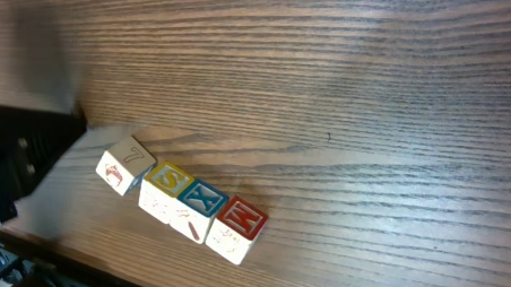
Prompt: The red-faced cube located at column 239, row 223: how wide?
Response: Looks like 3.2 centimeters.

